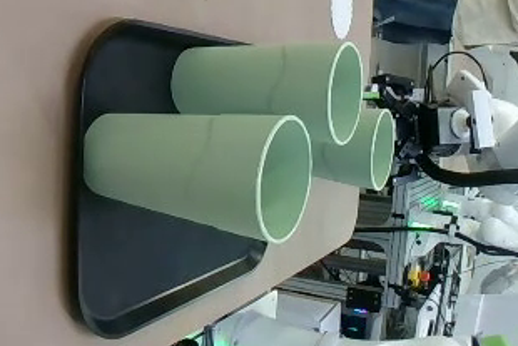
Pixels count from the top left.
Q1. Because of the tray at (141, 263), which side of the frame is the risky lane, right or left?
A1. left

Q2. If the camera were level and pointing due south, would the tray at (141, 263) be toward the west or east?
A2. east

